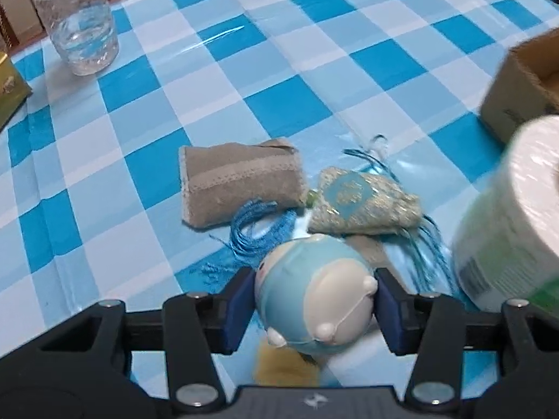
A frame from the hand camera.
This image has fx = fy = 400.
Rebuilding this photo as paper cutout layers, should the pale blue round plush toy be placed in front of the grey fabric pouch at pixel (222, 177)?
yes
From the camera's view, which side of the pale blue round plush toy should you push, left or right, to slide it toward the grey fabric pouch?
right
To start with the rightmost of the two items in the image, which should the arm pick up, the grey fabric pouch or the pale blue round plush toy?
the pale blue round plush toy
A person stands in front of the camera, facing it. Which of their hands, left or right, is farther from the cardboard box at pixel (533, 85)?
right
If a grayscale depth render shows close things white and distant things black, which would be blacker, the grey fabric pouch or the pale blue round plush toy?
the grey fabric pouch
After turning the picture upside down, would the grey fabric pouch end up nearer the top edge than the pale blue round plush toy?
no
